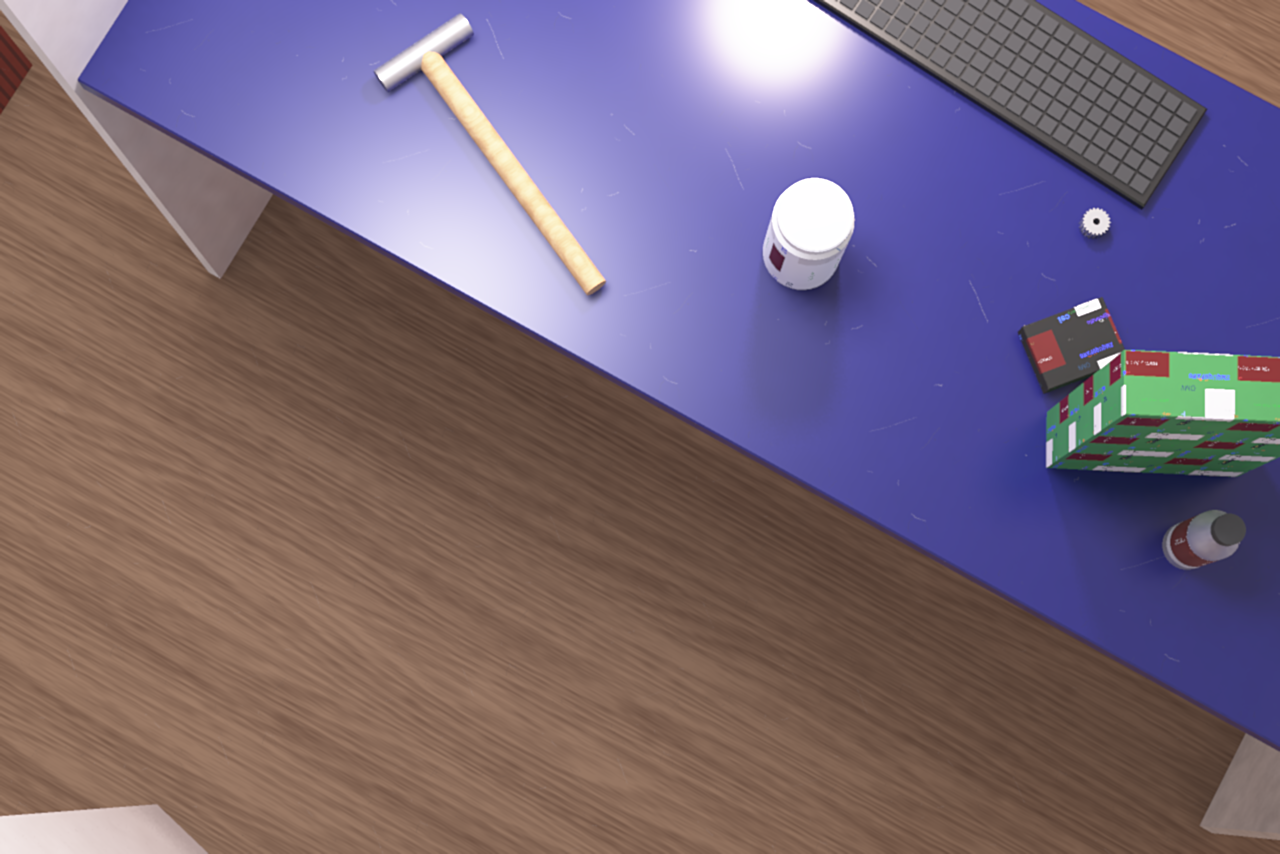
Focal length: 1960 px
Question: Checking: how far is point 136,261 from my camera right now, in metres? Round it.
Answer: around 2.9 meters

Question: Estimate how far from the lens the keyboard at 1041,82 is. (in metres) Round it.
Answer: around 2.1 meters

Question: Which one is more in the foreground, point 109,310 or the hammer at 488,140?
Answer: the hammer at 488,140

Question: At what distance from the camera does point 384,556 appear, in metres? Round it.
Answer: around 2.8 meters

Question: How far is the box at 1071,344 from where the picture was taken, in metres? Round it.
Answer: around 2.0 meters

Question: Tell me the distance from the camera to point 1127,572. (in metres) Round it.
Answer: around 2.0 meters

Question: Camera-to-point 828,231 range, in metres? Round it.
Answer: around 1.9 meters

Question: Range to point 914,30, in metres? Round it.
Answer: around 2.1 meters

